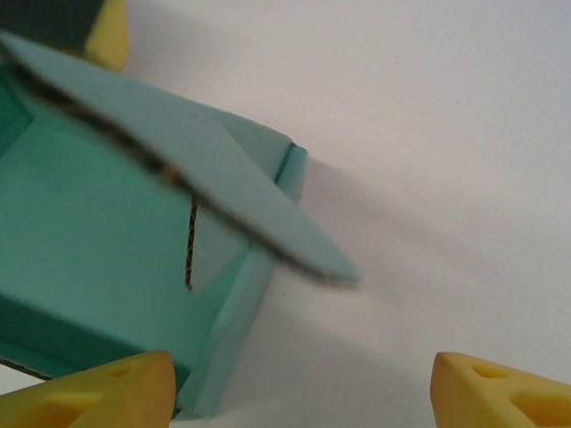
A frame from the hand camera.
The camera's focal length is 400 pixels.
the spot at <368, 15> range from camera:
27.1 centimeters
measured depth of the spot at <495, 341>:
16.2 centimeters
range to the spot at <437, 181>:
20.3 centimeters
sensor-to-spot at <134, 57> distance:
23.9 centimeters
the spot at <159, 405> range from camera:
8.5 centimeters
